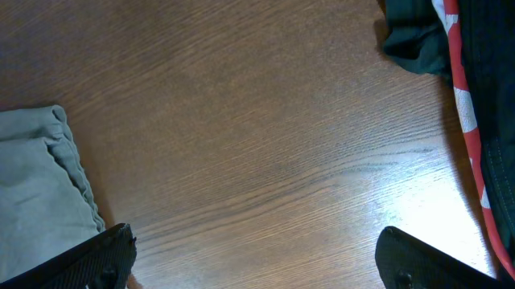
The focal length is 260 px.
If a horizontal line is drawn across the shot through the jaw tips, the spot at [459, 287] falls below it.
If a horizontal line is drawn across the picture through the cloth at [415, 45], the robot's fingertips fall below it.
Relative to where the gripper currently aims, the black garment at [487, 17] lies 171 mm right and 77 mm up.
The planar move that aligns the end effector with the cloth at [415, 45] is 138 mm right and 56 mm up.
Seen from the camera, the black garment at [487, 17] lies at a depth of 193 mm.
